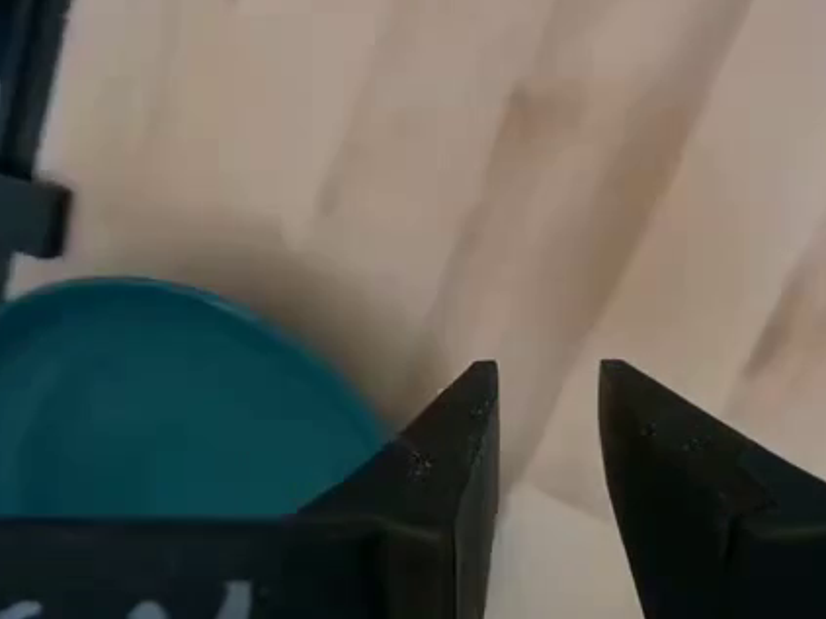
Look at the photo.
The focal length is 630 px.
The left/right gap between the gripper fingers and the teal plate @ (x=123, y=405) measures 14cm left.
The forward distance from the fingertips along the gripper's pointing direction to the teal plate @ (x=123, y=405) is 9cm.
